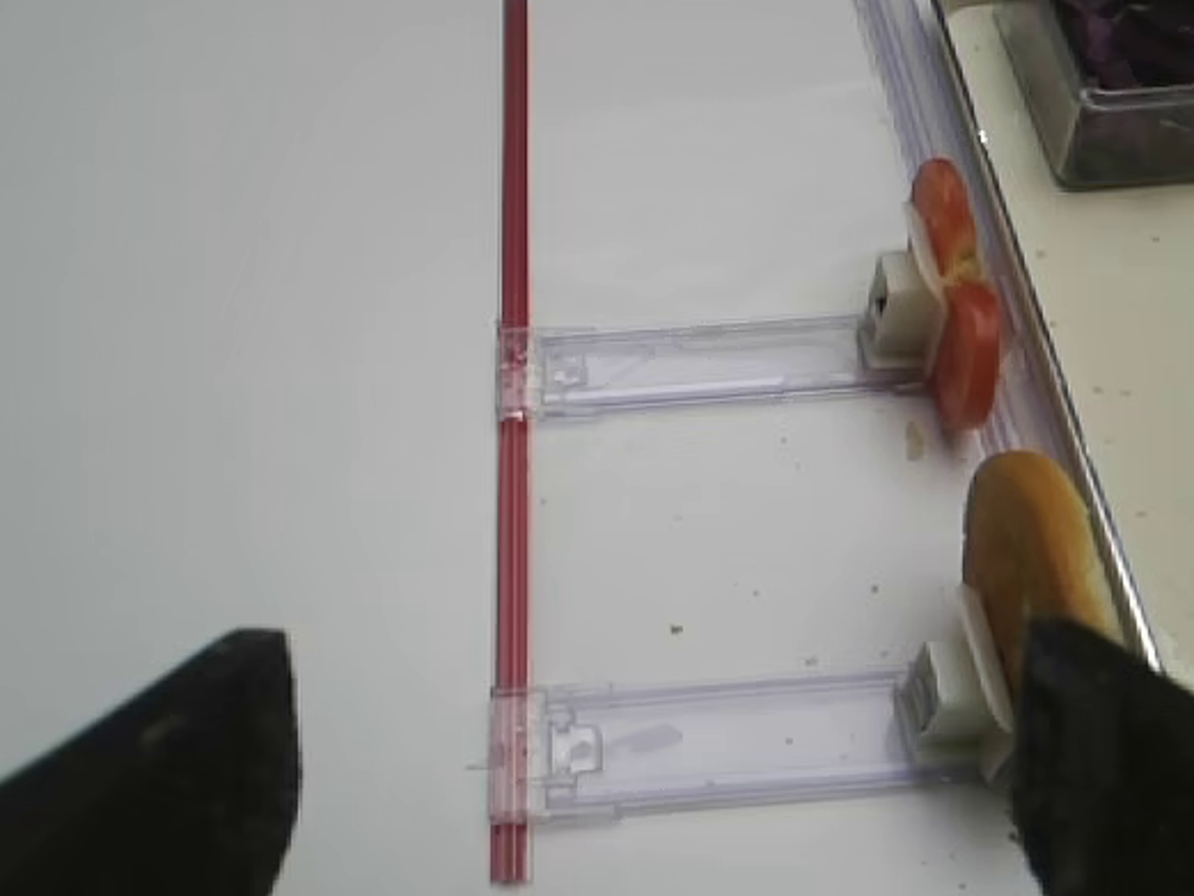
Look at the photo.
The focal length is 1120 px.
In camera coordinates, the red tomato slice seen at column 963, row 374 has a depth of 348 mm.
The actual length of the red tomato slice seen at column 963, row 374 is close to 48 mm.
